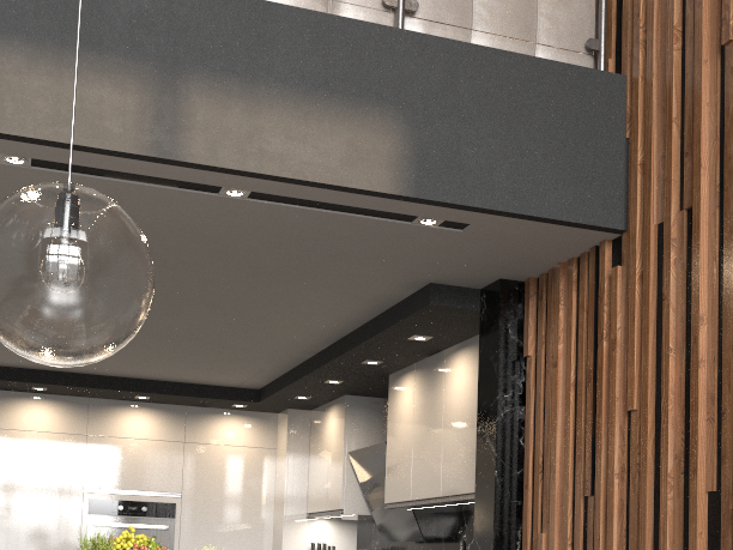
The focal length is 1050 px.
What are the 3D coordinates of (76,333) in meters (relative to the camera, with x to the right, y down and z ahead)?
(-0.36, 0.07, 1.31)

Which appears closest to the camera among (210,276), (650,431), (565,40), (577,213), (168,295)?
(650,431)

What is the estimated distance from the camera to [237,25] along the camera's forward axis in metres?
3.72

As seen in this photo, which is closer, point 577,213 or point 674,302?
point 674,302

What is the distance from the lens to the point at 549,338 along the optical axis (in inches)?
177

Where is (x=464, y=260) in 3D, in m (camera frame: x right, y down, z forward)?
(0.41, -0.05, 4.49)

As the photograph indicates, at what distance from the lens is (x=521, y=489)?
4.52m

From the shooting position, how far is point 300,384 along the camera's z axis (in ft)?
22.8

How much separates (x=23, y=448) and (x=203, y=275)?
11.5 ft

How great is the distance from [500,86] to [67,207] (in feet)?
9.44

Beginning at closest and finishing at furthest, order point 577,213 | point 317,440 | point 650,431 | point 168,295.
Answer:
1. point 650,431
2. point 577,213
3. point 168,295
4. point 317,440

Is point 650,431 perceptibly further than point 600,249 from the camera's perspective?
No

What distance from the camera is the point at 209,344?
6314mm

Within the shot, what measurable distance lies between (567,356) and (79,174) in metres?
2.02

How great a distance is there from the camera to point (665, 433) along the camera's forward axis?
3.57 meters

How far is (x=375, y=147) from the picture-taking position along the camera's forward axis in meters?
3.78

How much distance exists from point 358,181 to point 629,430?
133 centimetres

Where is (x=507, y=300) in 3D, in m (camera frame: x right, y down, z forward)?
(0.62, 0.11, 4.72)

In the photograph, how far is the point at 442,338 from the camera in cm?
548

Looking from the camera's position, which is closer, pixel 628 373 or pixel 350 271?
pixel 628 373

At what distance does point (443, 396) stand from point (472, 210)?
1.97 metres

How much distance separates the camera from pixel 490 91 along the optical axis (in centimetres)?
399

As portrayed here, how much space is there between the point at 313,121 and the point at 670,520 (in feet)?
5.95
